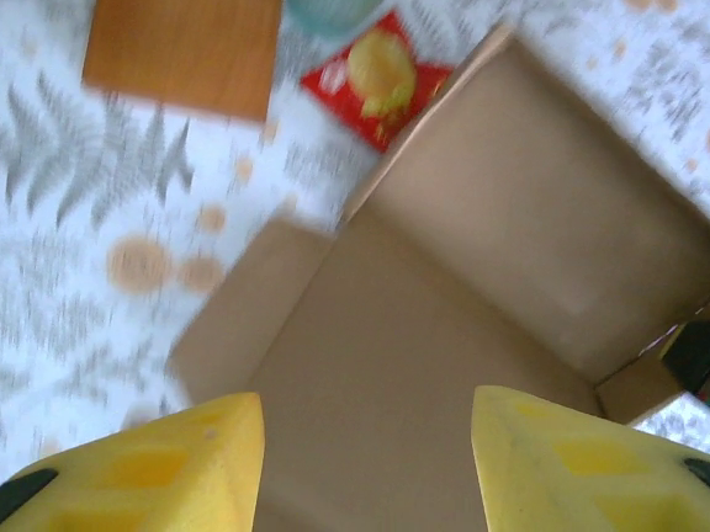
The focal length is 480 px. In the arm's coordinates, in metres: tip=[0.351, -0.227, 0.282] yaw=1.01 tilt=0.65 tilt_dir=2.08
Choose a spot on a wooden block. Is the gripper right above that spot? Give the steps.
Wooden block: pixel (175, 40)
Going straight down, the gripper lands at: (252, 335)
Offset right in the picture: about -0.047 m
Offset up in the picture: about 0.196 m
Picture right, in the arm's axes = (cos(yaw), sin(yaw)) = (cos(1.01), sin(1.01)) = (0.532, 0.847)
Picture up, in the arm's axes = (-sin(yaw), cos(yaw)) = (-0.847, 0.532)
Move = offset right * picture right + offset up * picture up = -0.047 * (0.532, 0.847) + 0.196 * (-0.847, 0.532) = (-0.191, 0.064) m
Target = tip + move = (0.351, -0.227) + (-0.191, 0.064) = (0.160, -0.163) m
Distance to move = sqrt((-0.191)^2 + 0.064^2) = 0.201 m
Lined up (within 0.02 m)? 0.201 >= 0.02, so no
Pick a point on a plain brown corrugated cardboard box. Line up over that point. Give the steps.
Plain brown corrugated cardboard box: pixel (512, 251)
Going straight down, the gripper lands at: (252, 335)
Offset right in the picture: about 0.199 m
Offset up in the picture: about 0.052 m
Picture right, in the arm's axes = (cos(yaw), sin(yaw)) = (cos(1.01), sin(1.01)) = (0.532, 0.847)
Picture up, in the arm's axes = (-sin(yaw), cos(yaw)) = (-0.847, 0.532)
Move = offset right * picture right + offset up * picture up = 0.199 * (0.532, 0.847) + 0.052 * (-0.847, 0.532) = (0.062, 0.196) m
Target = tip + move = (0.351, -0.227) + (0.062, 0.196) = (0.413, -0.031) m
Distance to move = sqrt(0.062^2 + 0.196^2) = 0.206 m
Lined up before the move (within 0.02 m)? 0.206 >= 0.02, so no
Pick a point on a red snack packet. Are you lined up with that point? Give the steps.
Red snack packet: pixel (375, 88)
Going straight down, the gripper lands at: (252, 335)
Offset right in the picture: about 0.095 m
Offset up in the picture: about 0.176 m
Picture right, in the arm's axes = (cos(yaw), sin(yaw)) = (cos(1.01), sin(1.01)) = (0.532, 0.847)
Picture up, in the arm's axes = (-sin(yaw), cos(yaw)) = (-0.847, 0.532)
Move = offset right * picture right + offset up * picture up = 0.095 * (0.532, 0.847) + 0.176 * (-0.847, 0.532) = (-0.099, 0.174) m
Target = tip + move = (0.351, -0.227) + (-0.099, 0.174) = (0.252, -0.053) m
Distance to move = sqrt((-0.099)^2 + 0.174^2) = 0.200 m
Lined up (within 0.02 m)? 0.200 >= 0.02, so no
